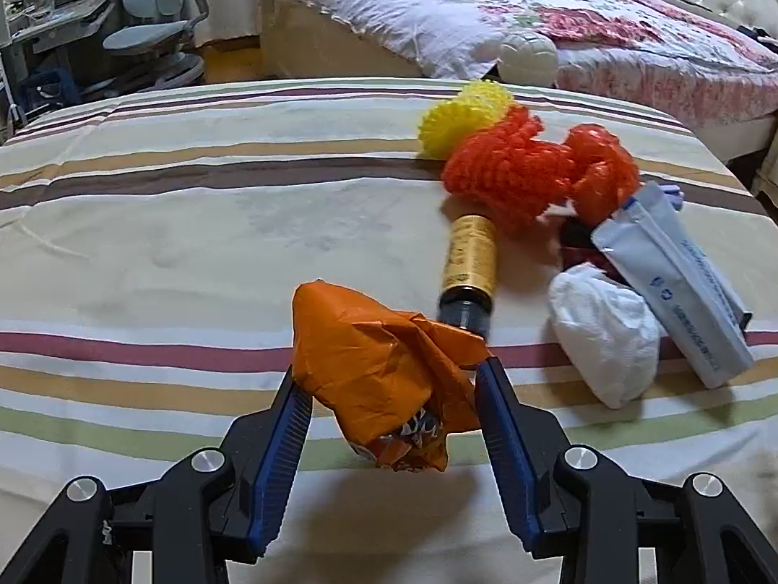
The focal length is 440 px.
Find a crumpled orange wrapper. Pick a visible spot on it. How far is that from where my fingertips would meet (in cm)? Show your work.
Where the fingertips would meet: pixel (391, 381), depth ≈ 13.1 cm
Crumpled orange wrapper: pixel (387, 376), depth ≈ 9.2 cm
Forward = object depth − fingertip depth = 9.2 − 13.1 = -3.9 cm
Right of the fingertips ≈ -0.1 cm
Down from the fingertips ≈ -1.1 cm
Straight-line distance = √(forward² + right² + down²) = √((-3.9)² + (-0.1)² + (-1.1)²) = 4.1 cm
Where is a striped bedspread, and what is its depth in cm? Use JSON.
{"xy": [98, 243], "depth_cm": 21.7}
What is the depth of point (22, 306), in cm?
17.6
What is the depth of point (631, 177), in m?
0.182
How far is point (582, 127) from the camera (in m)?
0.213
